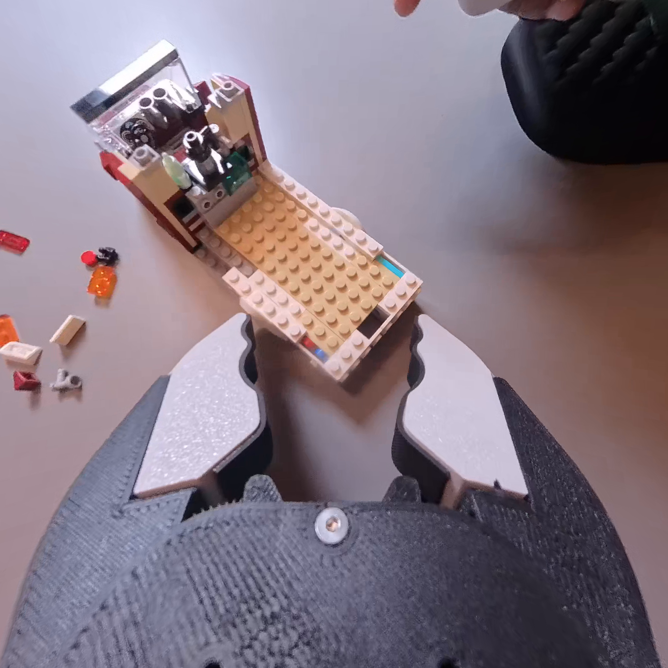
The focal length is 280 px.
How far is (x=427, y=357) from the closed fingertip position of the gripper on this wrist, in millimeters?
60

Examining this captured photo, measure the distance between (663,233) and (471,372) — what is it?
0.597 feet

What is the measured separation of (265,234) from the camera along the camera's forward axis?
14.4cm

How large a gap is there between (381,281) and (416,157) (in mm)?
100

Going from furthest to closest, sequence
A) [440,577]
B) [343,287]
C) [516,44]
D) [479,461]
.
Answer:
1. [516,44]
2. [343,287]
3. [479,461]
4. [440,577]

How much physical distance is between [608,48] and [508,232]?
13.6 cm

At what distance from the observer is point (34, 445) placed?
13.7 centimetres

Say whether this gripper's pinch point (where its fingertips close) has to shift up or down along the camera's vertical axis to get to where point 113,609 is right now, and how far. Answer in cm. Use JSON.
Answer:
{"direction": "down", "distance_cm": 4.9}

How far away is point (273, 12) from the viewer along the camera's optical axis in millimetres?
208

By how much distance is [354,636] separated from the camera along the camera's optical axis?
3.8 centimetres

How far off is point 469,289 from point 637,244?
0.105 metres

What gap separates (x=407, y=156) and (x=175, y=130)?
131 mm

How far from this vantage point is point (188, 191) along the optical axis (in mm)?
125

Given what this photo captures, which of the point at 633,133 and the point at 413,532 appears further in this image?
the point at 633,133

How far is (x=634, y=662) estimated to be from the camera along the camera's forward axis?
0.039 meters

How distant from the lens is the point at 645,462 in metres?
0.136

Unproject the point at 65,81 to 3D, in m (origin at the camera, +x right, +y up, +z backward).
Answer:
(-0.183, 0.172, -0.191)

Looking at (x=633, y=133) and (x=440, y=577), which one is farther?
(x=633, y=133)

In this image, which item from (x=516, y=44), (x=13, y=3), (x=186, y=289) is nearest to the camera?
(x=186, y=289)

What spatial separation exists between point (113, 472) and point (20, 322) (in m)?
0.156

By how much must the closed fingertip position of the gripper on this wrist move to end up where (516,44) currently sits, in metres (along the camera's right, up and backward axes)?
(0.120, 0.182, -0.040)

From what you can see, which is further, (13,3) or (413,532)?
(13,3)

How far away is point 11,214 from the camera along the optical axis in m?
0.167

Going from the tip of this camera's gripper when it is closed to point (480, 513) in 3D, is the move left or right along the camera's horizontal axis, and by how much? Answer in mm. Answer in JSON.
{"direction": "right", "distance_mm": 29}

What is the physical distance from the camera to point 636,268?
0.525 ft

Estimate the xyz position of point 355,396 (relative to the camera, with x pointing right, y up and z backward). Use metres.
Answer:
(0.011, -0.032, -0.144)

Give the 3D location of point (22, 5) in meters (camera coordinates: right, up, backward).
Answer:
(-0.231, 0.244, -0.208)
